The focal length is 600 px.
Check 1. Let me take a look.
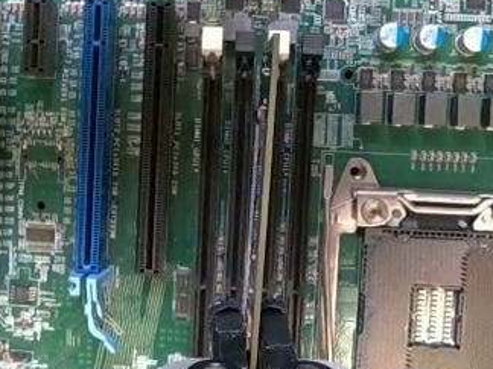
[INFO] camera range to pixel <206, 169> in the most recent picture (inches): 7.9
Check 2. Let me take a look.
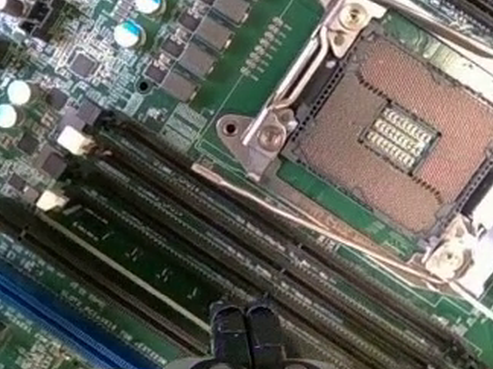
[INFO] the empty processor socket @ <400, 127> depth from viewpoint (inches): 7.8
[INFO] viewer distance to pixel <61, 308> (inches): 8.1
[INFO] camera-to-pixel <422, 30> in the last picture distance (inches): 7.7
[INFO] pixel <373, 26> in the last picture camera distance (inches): 7.5
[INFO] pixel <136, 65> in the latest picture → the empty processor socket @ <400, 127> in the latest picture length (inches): 3.5
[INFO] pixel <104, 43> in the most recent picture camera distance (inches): 7.8
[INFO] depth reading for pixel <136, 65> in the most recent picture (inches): 7.8
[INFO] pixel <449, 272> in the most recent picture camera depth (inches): 7.9
